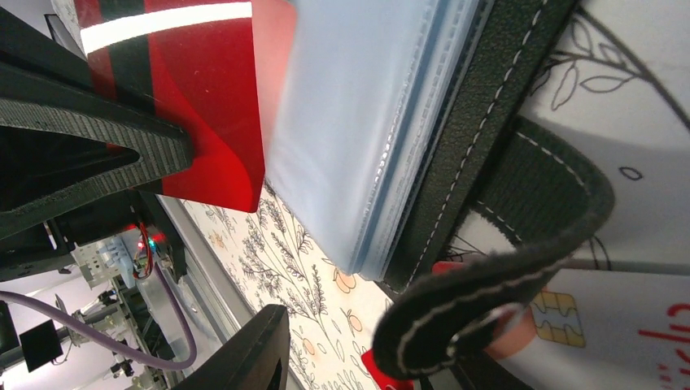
<question>wrist camera: gripper needs up or down to point at the red VIP card at x=168, y=48?</question>
<answer>up</answer>
<question>Looking down the gripper's axis, how far ahead of the tips is the red VIP card at x=168, y=48 in mm? Number only.</question>
<answer>33</answer>
<question>Do we move right or left to line up with the red VIP card at x=168, y=48?</question>
<answer>left</answer>
